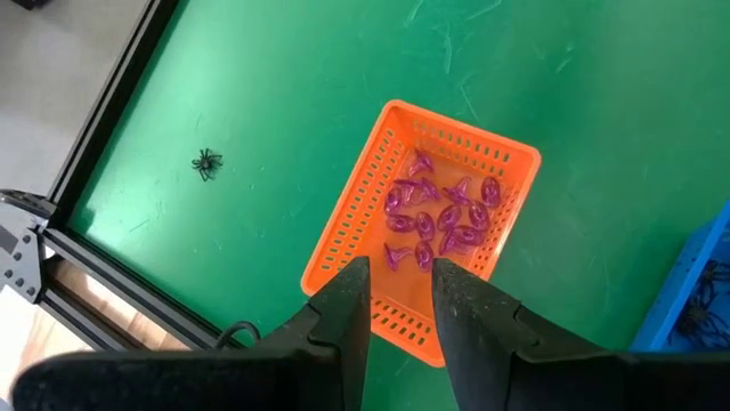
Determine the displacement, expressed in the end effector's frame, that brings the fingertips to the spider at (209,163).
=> left 171 mm, down 28 mm, forward 266 mm
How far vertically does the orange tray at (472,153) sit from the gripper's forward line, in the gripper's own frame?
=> up 1 mm
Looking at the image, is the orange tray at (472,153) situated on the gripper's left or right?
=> right
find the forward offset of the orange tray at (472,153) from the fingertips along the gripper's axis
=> 172 mm
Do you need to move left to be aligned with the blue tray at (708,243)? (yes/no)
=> no
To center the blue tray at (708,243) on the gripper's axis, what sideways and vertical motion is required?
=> right 178 mm, down 32 mm
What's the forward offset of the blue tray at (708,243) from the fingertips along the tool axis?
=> 87 mm
